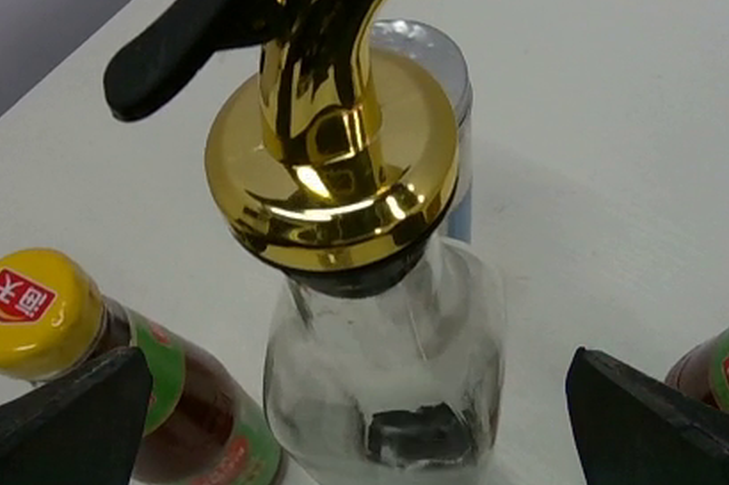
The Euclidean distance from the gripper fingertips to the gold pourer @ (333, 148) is 71 mm.
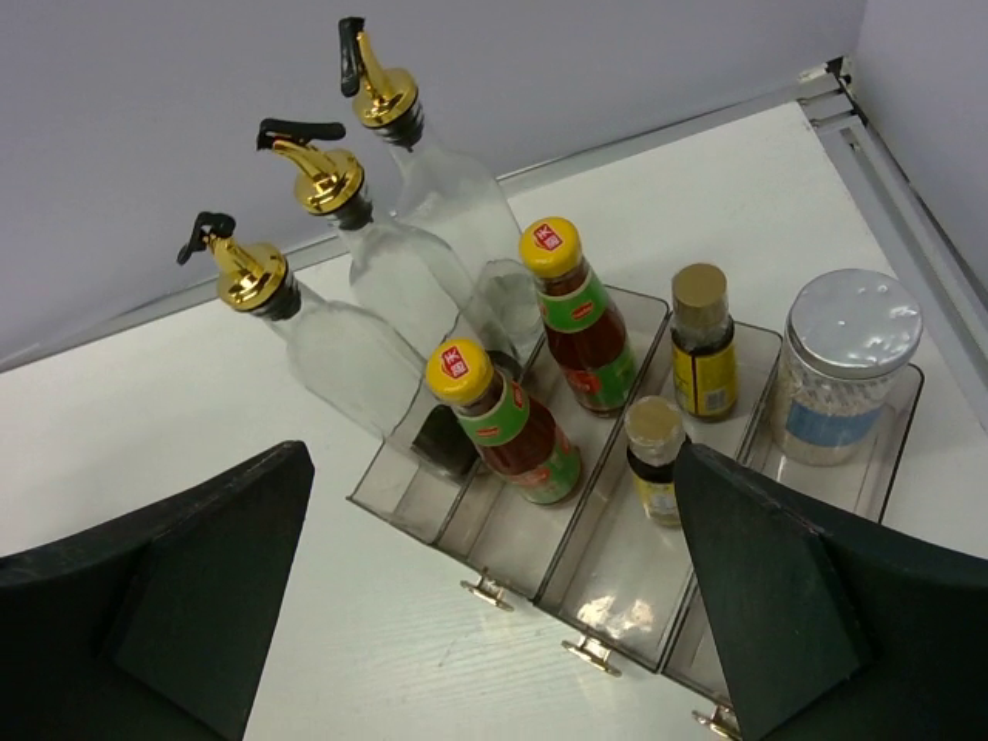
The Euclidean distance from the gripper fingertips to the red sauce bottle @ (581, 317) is 218 mm.
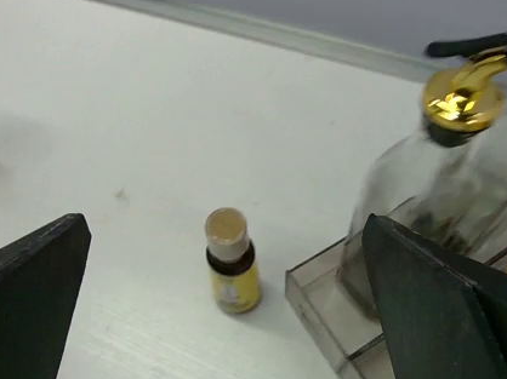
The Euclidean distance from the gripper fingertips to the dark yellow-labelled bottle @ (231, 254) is 177 mm.
